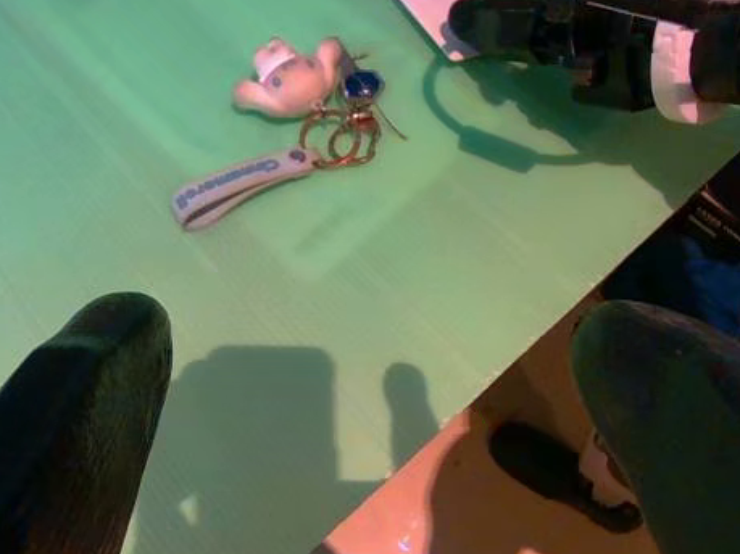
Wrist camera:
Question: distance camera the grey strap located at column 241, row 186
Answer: 279 mm.

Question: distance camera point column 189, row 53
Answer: 330 mm.

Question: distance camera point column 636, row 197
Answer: 300 mm.

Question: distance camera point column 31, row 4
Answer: 345 mm.

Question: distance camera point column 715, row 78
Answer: 237 mm.

